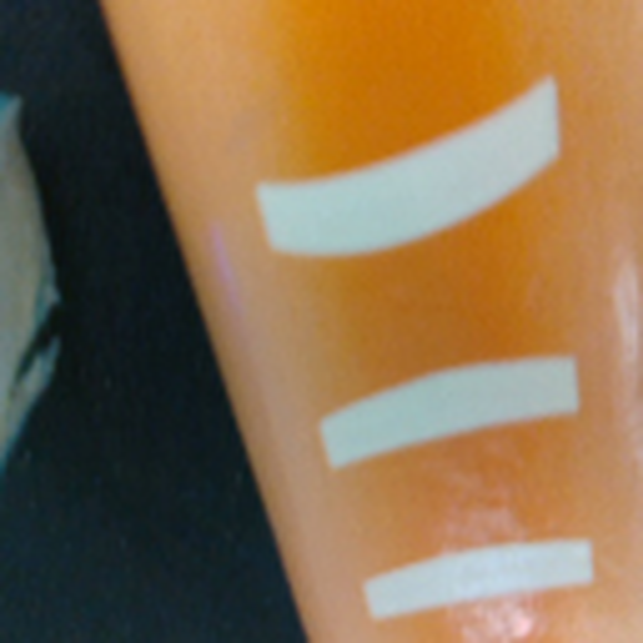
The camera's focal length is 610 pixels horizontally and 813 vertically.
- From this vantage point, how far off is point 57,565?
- 10.3 cm
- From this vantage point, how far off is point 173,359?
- 8.9 cm
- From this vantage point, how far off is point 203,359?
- 8.9 cm
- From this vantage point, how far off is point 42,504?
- 9.8 cm
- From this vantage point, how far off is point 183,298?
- 8.5 cm
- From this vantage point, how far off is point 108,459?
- 9.5 cm
